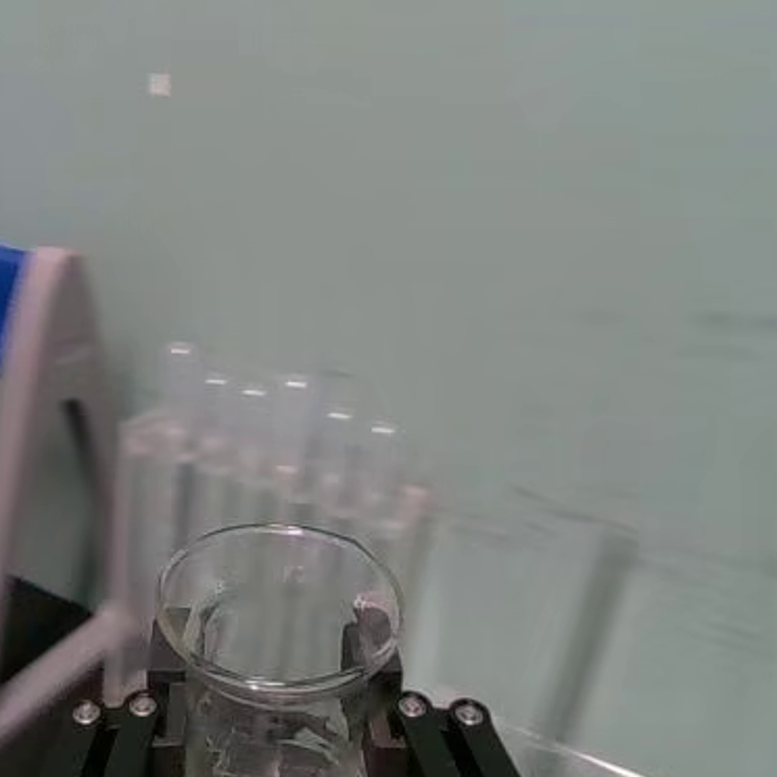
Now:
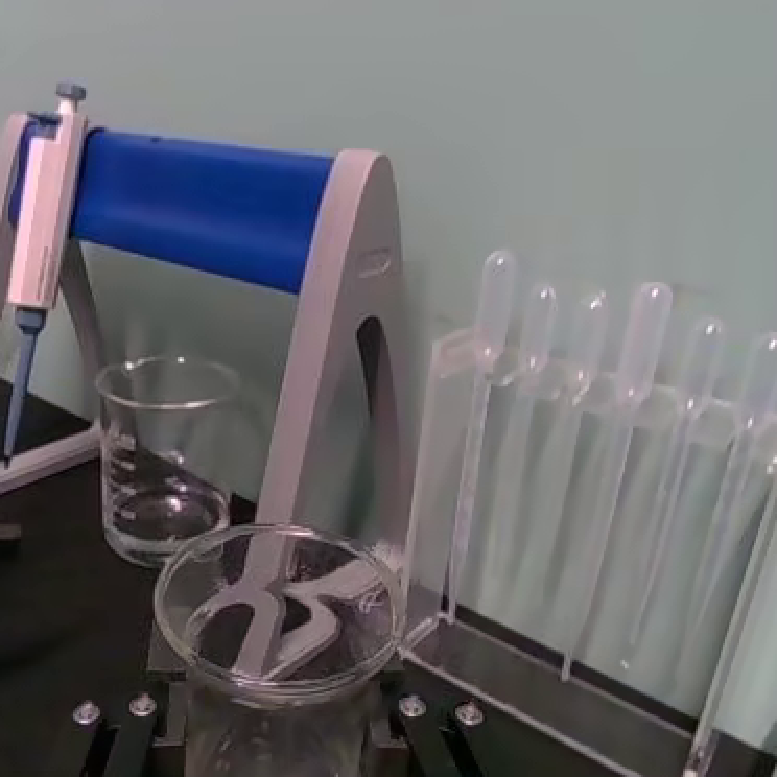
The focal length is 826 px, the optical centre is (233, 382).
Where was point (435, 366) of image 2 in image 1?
[128, 445]
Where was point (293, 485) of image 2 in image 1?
out of view
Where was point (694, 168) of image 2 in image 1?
[341, 273]
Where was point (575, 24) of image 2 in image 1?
[246, 143]
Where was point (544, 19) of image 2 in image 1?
[221, 137]
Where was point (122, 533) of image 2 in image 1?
out of view
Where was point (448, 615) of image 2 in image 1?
hidden
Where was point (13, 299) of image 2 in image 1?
out of view
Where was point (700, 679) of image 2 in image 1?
hidden
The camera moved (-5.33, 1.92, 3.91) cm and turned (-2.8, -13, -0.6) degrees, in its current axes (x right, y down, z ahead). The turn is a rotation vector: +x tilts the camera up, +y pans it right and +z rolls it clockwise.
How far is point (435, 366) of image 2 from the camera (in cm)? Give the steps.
In image 1: (128, 445)
Lens distortion: small
Without the rotation = (128, 445) rotated by (2.8, 13, 0.6) degrees = (316, 404)
Shift in x = 316 - 435 = -119 px
Pixels from centre = 316 - 233 = 83 px
Depth = (focal length · move right - pixels from centre · move ahead) / shift = (826 · (-5.33) - 83 · 3.91) / (-119) = (-4402.58 - 324.53) / (-119) = -4727.11 / (-119) = 39.7 cm
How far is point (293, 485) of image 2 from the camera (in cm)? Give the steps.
In image 1: out of view, so can't triangulate
Depth by eye ≈ 40.2 cm
